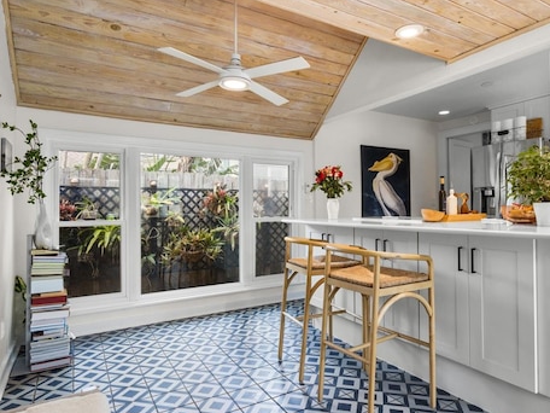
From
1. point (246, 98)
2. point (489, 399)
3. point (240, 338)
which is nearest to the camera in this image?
point (489, 399)

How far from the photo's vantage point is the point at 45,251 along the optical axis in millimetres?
2835

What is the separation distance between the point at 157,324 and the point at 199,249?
918 mm

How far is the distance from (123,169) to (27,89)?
1.01 meters

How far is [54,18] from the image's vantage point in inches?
109

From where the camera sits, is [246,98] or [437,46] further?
[246,98]

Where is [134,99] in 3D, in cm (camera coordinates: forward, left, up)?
(357, 132, 101)

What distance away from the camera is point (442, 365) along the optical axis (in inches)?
89.3

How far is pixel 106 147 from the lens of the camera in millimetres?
3717

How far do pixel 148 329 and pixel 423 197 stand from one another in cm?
415

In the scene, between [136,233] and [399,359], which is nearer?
[399,359]

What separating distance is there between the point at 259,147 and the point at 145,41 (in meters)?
1.74

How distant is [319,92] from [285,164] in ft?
3.36

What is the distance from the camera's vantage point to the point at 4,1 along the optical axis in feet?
8.35

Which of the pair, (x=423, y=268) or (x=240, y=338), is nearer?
(x=423, y=268)

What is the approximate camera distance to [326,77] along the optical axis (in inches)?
155

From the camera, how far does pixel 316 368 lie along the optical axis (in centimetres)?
261

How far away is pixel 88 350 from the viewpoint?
3109 millimetres

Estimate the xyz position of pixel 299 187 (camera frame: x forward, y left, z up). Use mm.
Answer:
(4678, -320, 234)

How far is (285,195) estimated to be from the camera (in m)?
4.75

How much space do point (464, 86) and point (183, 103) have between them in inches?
117

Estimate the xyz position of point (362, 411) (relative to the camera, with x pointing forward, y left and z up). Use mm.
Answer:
(2055, -500, -1166)

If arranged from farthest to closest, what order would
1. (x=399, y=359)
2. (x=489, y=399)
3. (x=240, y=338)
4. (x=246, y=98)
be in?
(x=246, y=98) → (x=240, y=338) → (x=399, y=359) → (x=489, y=399)
